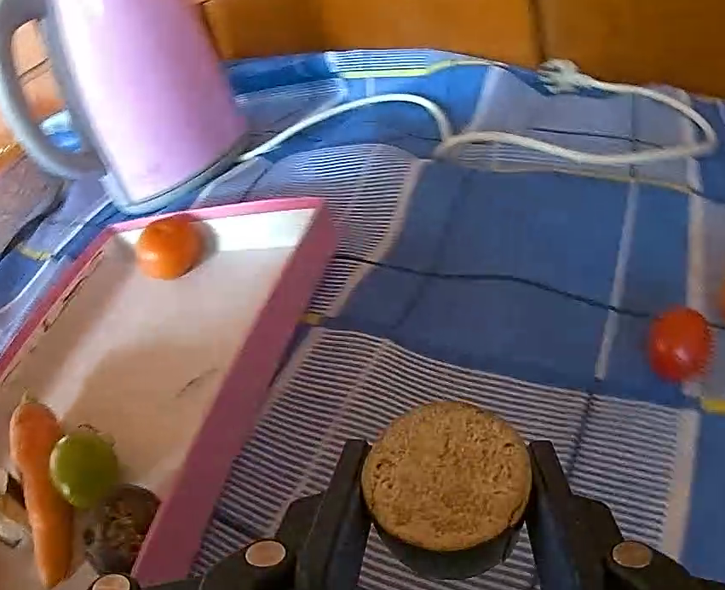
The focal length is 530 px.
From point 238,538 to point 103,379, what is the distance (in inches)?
5.61

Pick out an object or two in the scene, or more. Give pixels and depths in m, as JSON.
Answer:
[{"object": "red tomato", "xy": [678, 344], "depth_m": 0.177}]

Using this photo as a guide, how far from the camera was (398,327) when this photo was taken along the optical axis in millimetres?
247

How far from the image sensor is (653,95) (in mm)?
338

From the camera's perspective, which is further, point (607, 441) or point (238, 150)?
point (238, 150)

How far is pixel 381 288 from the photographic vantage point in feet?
0.892

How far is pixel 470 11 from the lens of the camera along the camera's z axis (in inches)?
16.65

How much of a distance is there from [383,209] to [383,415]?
15.1 cm

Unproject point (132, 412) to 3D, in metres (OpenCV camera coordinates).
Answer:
(-0.118, 0.057, 0.244)

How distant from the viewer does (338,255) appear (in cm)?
30.2

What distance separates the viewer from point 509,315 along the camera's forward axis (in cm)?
23.6

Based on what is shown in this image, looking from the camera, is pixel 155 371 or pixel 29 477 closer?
pixel 29 477

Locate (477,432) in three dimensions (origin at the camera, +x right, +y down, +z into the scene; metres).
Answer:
(0.024, 0.029, 0.107)

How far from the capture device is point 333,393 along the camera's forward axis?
0.735 ft

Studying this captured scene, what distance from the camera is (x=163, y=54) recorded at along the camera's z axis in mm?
367

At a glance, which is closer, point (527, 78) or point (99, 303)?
point (99, 303)

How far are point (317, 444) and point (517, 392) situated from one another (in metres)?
0.084

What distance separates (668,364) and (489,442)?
119mm
